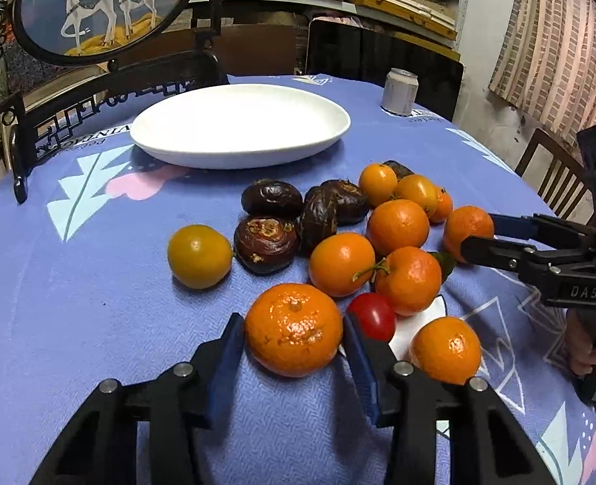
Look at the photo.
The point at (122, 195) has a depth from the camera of 20 cm.
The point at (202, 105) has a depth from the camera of 33 cm.
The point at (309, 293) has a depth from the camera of 12 cm.
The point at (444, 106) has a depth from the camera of 122 cm.
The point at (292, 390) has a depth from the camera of 11 cm.
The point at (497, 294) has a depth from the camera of 17 cm.
